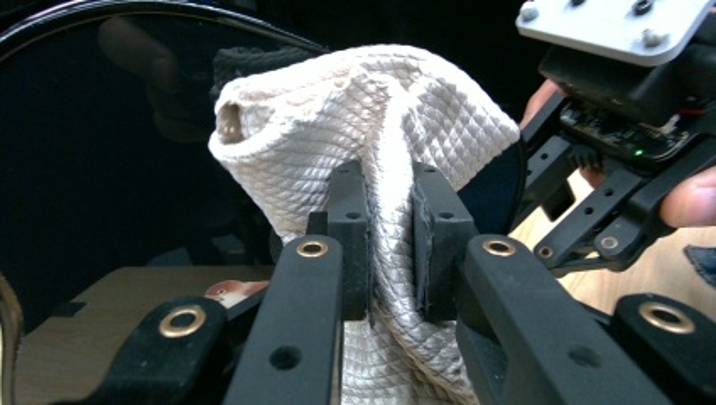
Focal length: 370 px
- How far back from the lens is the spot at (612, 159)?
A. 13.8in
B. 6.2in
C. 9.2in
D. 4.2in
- B. 6.2in
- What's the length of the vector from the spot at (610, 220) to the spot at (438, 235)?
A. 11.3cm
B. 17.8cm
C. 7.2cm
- A. 11.3cm
